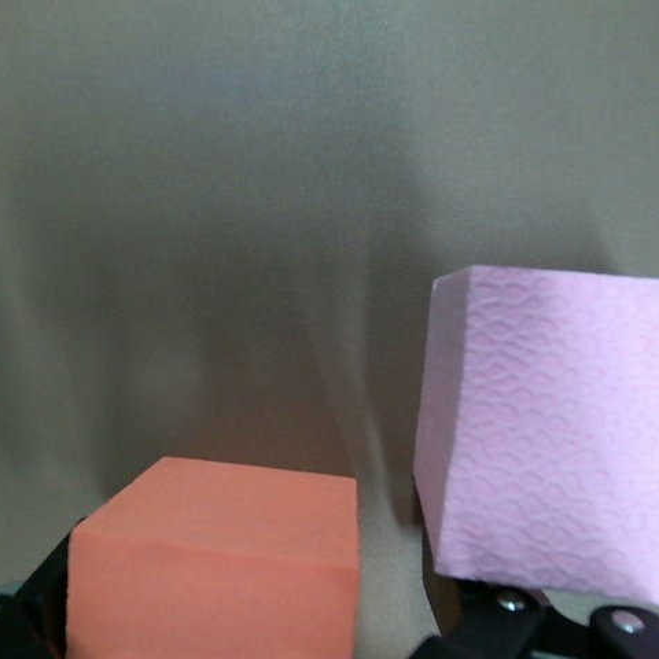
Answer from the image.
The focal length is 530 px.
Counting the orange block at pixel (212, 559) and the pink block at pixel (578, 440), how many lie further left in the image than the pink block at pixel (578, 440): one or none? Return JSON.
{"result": "one"}
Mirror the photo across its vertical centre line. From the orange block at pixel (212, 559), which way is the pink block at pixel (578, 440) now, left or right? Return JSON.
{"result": "left"}
